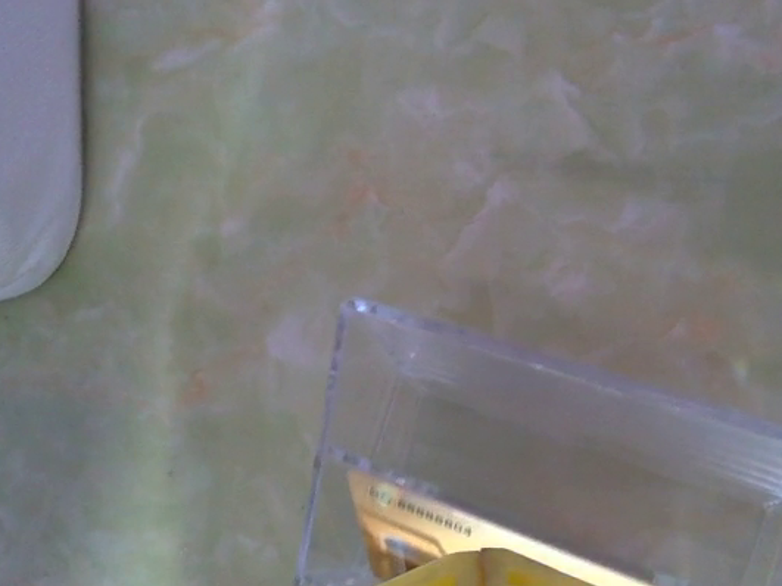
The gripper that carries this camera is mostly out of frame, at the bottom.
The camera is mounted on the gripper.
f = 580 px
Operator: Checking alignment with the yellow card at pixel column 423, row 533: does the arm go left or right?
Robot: Left.
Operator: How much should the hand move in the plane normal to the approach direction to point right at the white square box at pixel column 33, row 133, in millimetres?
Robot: Left by 158 millimetres; up by 59 millimetres.
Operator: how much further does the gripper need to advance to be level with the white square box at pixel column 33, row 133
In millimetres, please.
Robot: Roughly 148 millimetres.
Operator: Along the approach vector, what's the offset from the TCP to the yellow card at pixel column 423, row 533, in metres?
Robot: Roughly 0.031 metres.
